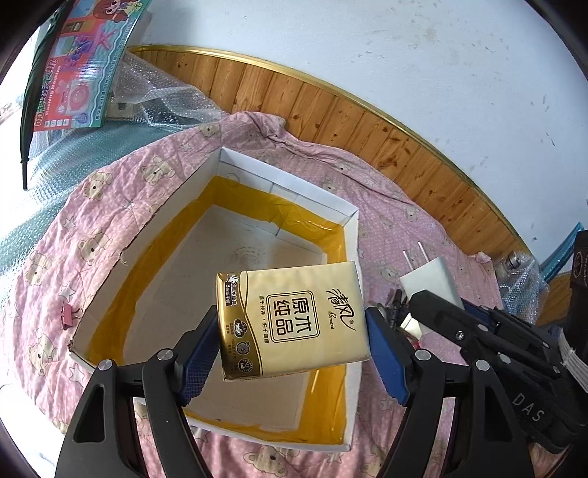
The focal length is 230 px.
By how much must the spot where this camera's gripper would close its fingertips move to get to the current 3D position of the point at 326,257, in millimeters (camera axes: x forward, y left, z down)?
(250, -56, -21)

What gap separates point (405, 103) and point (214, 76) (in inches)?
22.34

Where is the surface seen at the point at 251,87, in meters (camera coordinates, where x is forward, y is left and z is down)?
(0.528, 0.124, -0.472)

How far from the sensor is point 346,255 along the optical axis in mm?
299

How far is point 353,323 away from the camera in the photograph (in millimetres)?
104

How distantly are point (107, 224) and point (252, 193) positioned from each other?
25.0 centimetres

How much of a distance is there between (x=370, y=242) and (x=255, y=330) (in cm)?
44.7

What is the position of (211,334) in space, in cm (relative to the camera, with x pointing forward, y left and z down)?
(9.3, 3.7, 3.9)

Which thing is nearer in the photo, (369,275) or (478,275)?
(369,275)

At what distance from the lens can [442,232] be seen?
642 mm

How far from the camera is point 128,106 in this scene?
440 mm

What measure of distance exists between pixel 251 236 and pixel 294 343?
0.953ft

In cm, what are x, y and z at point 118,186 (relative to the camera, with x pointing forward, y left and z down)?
(30.4, 31.6, -11.3)

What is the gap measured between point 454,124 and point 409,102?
15.0 cm

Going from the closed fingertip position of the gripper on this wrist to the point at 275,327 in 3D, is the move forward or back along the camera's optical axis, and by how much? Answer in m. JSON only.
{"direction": "back", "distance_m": 0.033}

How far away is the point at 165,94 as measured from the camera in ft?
1.454

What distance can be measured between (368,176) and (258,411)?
0.626 meters

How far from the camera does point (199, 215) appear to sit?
12.88 inches

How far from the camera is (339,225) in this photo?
35.0 centimetres

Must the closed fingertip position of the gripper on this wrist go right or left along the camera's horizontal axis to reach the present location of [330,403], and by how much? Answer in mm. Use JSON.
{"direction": "right", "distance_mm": 35}

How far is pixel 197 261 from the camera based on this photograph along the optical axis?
0.305 m

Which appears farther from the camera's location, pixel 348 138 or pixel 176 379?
pixel 348 138

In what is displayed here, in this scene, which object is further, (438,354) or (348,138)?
(348,138)

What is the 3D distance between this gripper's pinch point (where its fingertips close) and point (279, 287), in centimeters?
3.0

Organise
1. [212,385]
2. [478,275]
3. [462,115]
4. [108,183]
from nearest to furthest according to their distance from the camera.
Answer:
[212,385] → [108,183] → [462,115] → [478,275]

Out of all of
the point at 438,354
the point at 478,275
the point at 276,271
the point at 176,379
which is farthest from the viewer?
the point at 478,275

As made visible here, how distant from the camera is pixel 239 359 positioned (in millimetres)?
91
